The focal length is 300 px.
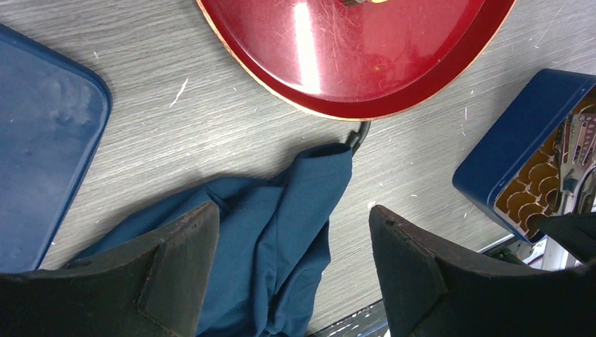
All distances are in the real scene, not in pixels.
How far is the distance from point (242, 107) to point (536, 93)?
349mm

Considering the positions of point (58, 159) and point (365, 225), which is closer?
point (58, 159)

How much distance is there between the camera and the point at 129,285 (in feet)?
0.230

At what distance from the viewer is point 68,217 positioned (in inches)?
9.37

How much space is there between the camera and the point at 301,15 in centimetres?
23.4

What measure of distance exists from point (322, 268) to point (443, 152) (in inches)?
7.95

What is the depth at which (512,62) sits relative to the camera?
1.130ft

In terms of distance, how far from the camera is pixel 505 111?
37.6 centimetres

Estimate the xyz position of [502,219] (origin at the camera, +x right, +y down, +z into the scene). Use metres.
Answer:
(0.258, 0.062, 0.380)

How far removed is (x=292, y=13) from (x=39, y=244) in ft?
0.856

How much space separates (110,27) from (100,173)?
107mm

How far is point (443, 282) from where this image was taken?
73 millimetres

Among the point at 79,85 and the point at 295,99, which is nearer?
the point at 79,85

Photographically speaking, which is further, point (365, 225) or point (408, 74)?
point (365, 225)

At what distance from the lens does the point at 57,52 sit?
190mm

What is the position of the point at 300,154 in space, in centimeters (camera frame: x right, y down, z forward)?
(0.3, -1.5, 28.7)

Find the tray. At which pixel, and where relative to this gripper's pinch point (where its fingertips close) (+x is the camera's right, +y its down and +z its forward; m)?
(351,63), offset (0.050, -0.112, 0.118)

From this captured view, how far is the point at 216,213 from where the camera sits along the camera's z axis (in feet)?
0.472
